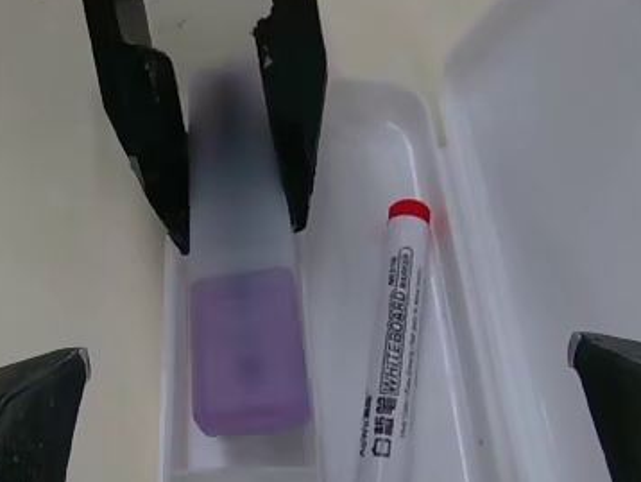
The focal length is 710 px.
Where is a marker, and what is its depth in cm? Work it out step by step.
Position in the image: (387, 445)
Edge pixels: (362, 419), (408, 425)
Size in pixels = √((408 - 362)² + (425 - 419)²) = 46 px
Real size ≈ 1.2 cm
Depth = focal length · real size / size in pixels = 710 · 1.2 / 46 = 18.5 cm
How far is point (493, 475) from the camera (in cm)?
18.7
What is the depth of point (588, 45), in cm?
18.4
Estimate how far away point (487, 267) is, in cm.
20.8
